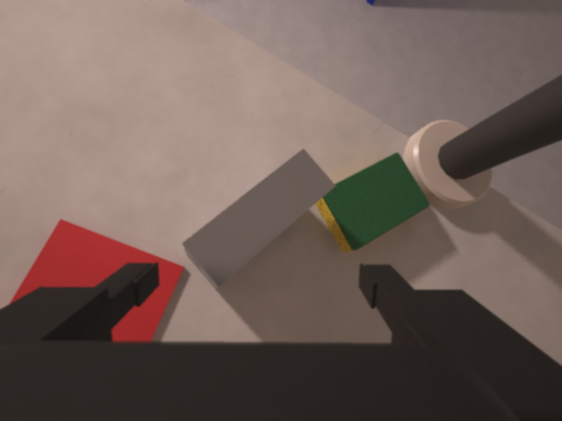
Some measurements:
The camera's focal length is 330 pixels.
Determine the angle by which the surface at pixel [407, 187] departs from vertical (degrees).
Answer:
90 degrees
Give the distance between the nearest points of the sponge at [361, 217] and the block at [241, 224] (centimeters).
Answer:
1.1 cm
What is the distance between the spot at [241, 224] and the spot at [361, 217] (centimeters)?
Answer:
11.8 cm
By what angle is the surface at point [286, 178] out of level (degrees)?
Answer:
0 degrees
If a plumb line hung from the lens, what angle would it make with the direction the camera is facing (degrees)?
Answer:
19 degrees
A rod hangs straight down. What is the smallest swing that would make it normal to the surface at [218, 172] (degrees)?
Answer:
0 degrees
